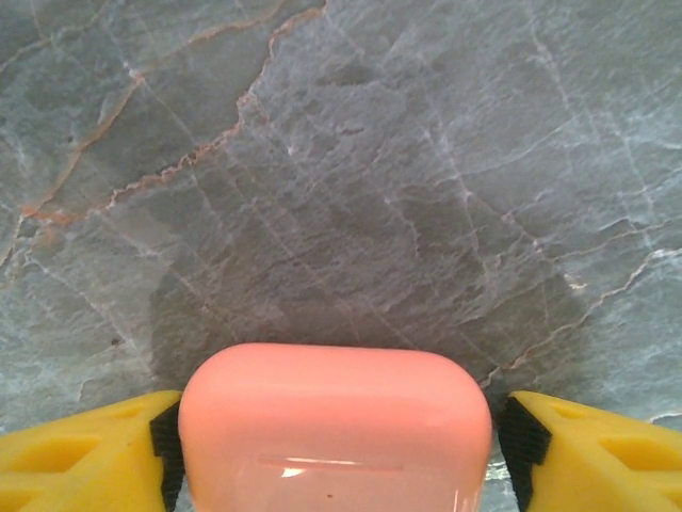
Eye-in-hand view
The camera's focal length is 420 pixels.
At which pixel can you see the pink case, and how far away, in m?
Answer: column 336, row 421, 0.071 m
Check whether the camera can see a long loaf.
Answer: no
